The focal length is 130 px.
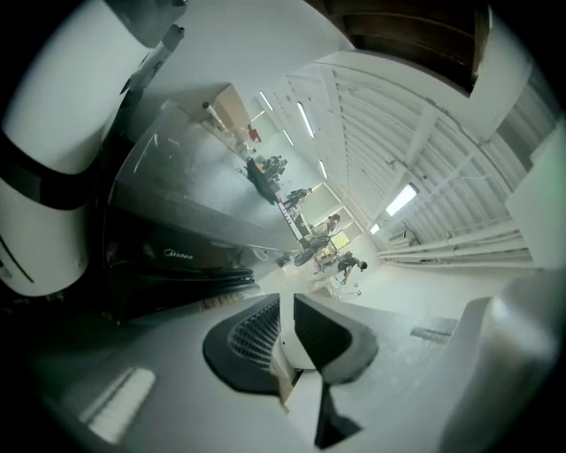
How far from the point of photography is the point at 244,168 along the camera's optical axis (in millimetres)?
553

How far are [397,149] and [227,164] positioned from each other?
7.530ft

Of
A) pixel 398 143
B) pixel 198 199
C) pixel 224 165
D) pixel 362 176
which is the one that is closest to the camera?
pixel 198 199

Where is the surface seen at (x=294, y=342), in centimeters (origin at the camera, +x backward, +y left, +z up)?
(-136.1, -10.8, -141.2)

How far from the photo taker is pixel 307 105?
2617 millimetres

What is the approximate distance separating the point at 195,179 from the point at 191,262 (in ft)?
0.479

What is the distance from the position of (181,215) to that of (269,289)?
214.3cm

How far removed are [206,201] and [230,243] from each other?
3.26 inches

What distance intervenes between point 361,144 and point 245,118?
2.221 meters

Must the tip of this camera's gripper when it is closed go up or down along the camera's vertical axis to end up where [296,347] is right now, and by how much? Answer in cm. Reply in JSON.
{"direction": "down", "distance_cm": 138.7}

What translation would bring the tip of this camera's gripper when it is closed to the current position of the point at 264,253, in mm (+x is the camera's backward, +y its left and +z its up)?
(-202, 57, -4)

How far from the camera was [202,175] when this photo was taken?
0.231 metres

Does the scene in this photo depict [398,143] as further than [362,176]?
No

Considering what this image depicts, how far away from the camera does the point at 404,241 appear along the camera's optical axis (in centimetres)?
244.4

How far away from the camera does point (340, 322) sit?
0.059m

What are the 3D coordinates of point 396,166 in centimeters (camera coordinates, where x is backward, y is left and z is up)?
(-150.4, -161.7, 91.0)

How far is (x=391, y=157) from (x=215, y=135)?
2434mm

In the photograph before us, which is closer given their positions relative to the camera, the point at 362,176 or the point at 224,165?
the point at 224,165

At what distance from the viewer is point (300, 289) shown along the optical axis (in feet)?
9.608

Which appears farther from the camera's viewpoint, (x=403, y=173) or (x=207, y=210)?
(x=403, y=173)

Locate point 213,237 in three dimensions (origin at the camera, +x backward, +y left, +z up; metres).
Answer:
(-0.177, 0.102, -0.012)

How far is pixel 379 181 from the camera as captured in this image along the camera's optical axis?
7.824 ft

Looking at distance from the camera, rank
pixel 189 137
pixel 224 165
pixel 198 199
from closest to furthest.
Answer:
pixel 198 199 < pixel 189 137 < pixel 224 165

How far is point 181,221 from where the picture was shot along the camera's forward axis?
0.455ft

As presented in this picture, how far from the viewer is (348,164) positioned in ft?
10.260

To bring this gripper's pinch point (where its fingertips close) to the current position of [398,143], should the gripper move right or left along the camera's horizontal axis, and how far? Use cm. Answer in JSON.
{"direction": "right", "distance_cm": 158.0}

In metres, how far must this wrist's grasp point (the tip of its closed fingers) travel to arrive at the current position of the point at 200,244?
0.146
